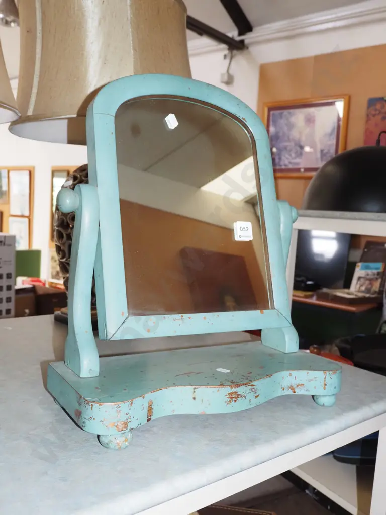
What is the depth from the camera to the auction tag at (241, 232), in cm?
87.0
